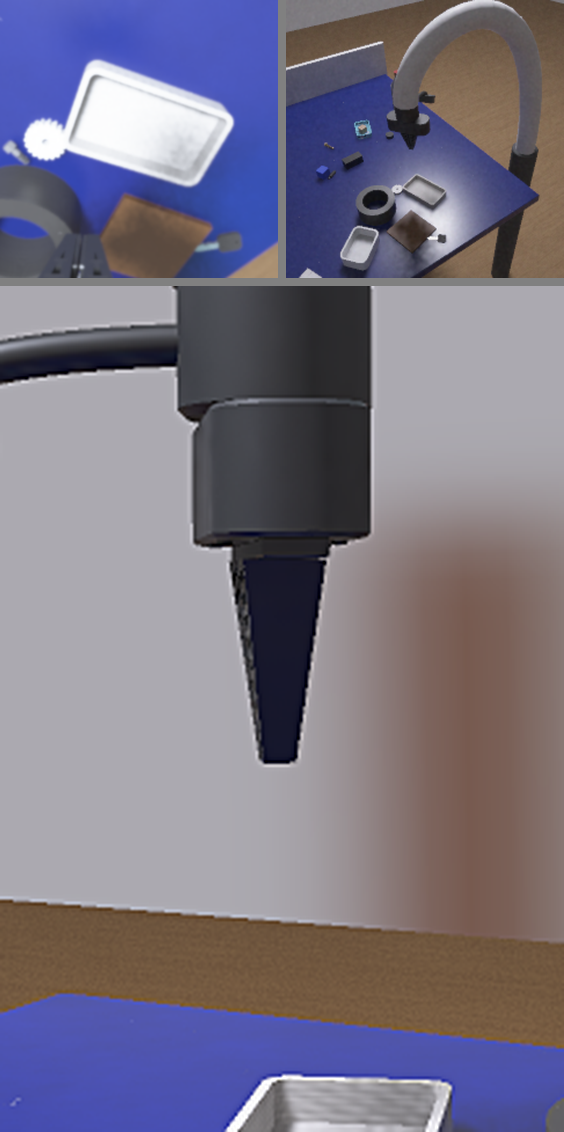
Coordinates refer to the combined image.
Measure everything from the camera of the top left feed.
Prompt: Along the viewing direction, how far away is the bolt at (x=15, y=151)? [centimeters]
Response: 27.9

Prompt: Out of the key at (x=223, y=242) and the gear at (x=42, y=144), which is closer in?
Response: gear

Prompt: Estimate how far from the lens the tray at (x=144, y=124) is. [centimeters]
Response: 28.0

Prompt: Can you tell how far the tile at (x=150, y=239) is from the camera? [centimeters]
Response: 34.4

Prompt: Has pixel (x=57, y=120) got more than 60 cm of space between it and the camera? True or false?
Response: False.

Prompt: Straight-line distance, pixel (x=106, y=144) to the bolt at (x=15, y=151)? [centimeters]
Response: 8.0

